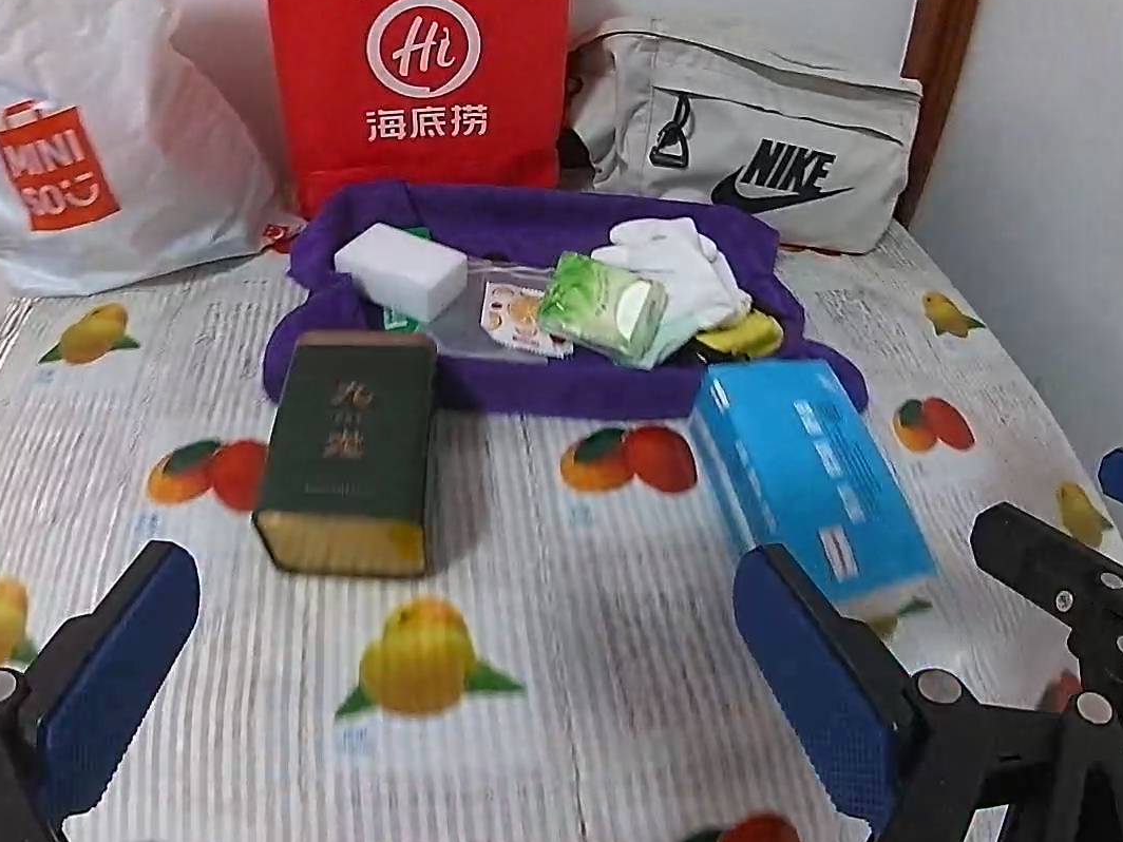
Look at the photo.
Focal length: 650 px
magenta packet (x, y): Can't see any magenta packet.
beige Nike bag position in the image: (753, 138)
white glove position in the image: (673, 260)
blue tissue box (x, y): (811, 476)
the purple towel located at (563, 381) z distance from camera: 0.378 m.
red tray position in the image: No red tray in this image.
